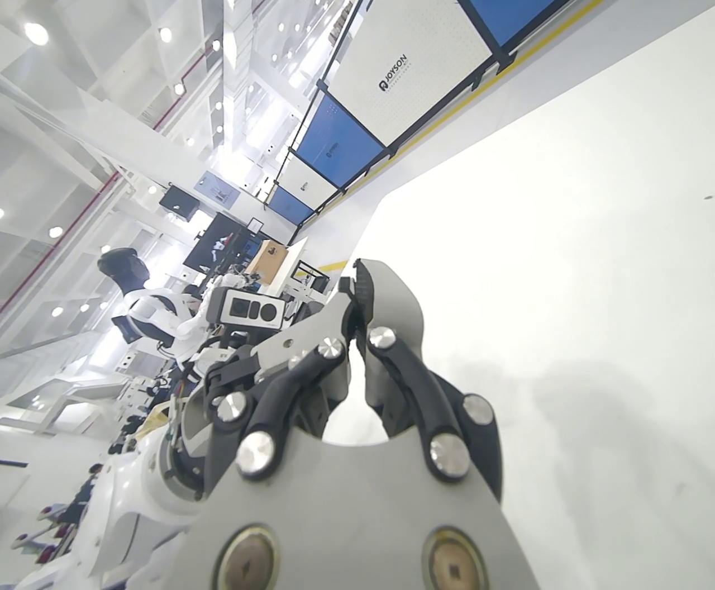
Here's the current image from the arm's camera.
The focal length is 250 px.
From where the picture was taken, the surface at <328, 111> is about 272.2 cm away.
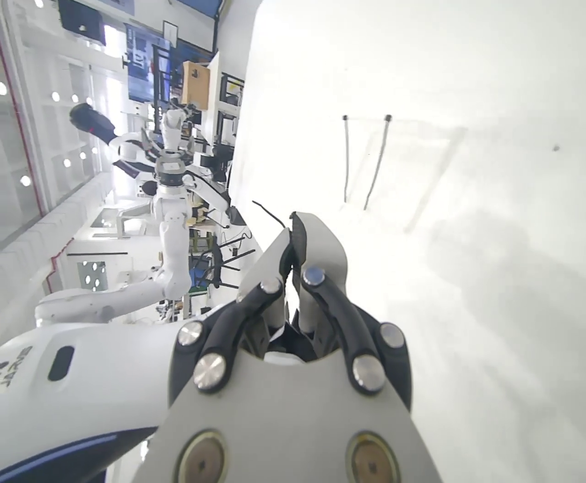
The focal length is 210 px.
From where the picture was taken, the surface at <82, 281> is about 374.0 cm away.
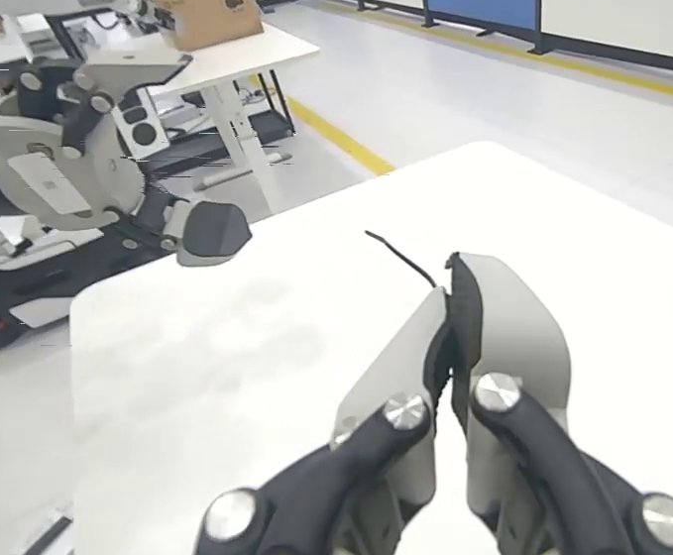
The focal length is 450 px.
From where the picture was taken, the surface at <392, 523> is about 8.3 cm away.
